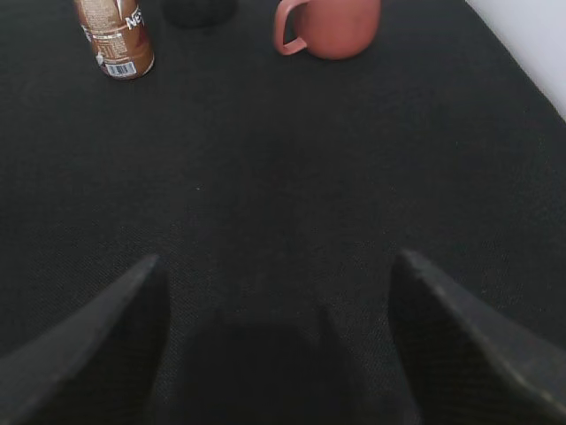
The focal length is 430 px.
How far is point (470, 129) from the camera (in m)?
0.350
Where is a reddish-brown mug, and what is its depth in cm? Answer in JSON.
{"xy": [328, 24], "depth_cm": 37.3}
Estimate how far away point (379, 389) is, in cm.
23.1
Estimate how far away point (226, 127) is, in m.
0.362
